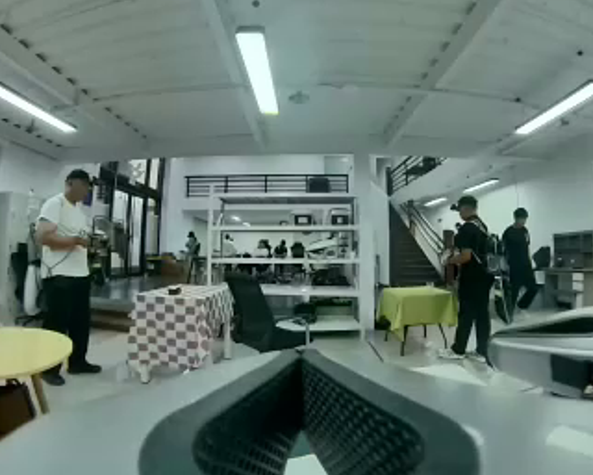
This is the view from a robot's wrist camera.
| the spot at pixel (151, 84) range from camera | 265 cm |
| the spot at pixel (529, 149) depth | 400 cm |
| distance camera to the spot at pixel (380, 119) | 360 cm |
